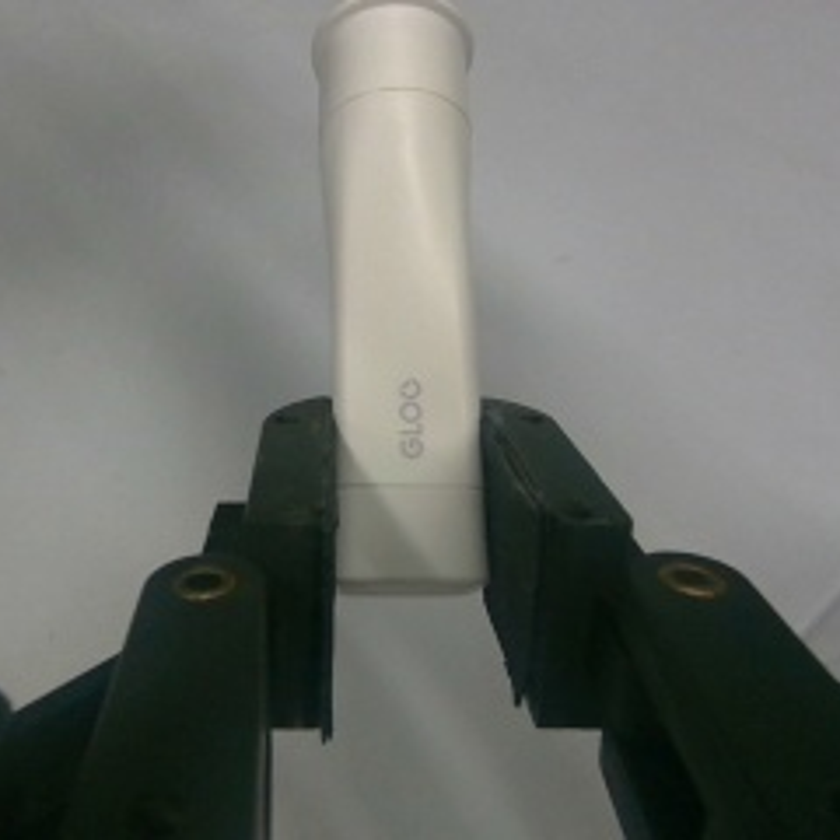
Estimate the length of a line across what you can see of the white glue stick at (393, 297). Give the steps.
Actual span ≈ 1.6 cm
Endpoints: (333, 299), (469, 295)
Apparent span = √((469 − 333)² + (299 − 295)²) = 136 px
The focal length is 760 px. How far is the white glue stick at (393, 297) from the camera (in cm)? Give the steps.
Depth = focal length × actual span / apparent span = 760 × 1.6 / 136 = 8.9 cm
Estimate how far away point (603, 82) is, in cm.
22.6
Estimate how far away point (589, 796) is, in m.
0.134
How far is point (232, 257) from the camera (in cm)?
19.9
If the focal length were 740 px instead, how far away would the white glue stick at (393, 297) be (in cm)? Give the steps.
Depth = focal length × actual span / apparent span = 740 × 1.6 / 136 = 8.7 cm
